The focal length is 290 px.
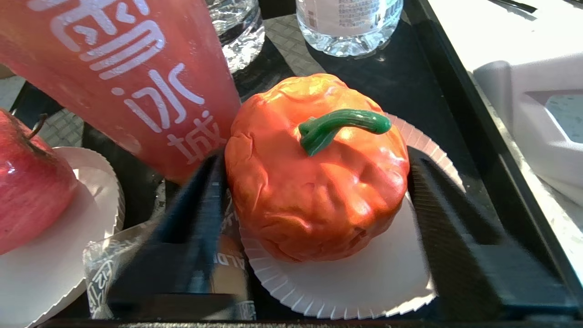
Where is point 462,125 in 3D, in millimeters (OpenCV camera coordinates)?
(91, -19, 159)

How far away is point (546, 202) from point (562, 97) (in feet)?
0.15

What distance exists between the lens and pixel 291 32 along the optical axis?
21.9 centimetres

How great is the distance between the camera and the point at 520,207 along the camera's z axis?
127 millimetres

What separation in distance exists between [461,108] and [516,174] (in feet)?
0.14

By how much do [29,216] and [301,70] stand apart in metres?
0.17

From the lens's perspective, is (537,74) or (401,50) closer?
(537,74)

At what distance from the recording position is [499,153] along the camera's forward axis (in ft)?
0.46

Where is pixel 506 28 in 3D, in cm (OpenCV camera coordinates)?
(13.8, -8.5, 19.3)

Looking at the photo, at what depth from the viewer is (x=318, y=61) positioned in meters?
0.20

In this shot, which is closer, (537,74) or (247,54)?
(537,74)

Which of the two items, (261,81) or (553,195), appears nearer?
(553,195)

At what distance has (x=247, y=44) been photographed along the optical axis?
0.668 ft

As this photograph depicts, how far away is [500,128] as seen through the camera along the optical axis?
0.489 feet

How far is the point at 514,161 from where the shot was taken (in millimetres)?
139

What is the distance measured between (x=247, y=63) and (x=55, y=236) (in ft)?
0.51

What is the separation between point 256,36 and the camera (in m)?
0.21
